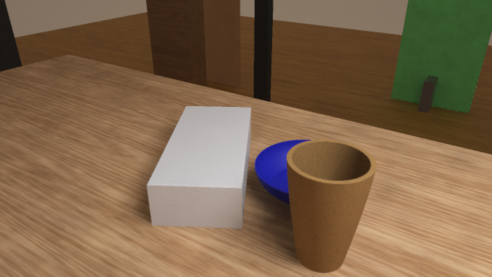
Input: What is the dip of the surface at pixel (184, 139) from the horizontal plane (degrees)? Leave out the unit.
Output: 0
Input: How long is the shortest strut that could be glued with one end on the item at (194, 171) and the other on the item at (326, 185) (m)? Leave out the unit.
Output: 0.049
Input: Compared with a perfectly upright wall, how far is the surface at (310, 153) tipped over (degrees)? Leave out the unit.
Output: 4
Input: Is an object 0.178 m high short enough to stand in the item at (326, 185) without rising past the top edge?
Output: Nope
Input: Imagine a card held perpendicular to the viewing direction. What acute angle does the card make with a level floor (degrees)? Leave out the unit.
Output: 63
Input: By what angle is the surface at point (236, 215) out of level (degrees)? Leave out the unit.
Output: 90
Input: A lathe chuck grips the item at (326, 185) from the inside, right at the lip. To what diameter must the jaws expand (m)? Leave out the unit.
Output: 0.061
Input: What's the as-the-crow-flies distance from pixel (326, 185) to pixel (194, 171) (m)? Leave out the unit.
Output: 0.151
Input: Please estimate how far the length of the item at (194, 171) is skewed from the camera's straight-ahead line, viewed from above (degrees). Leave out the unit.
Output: 3
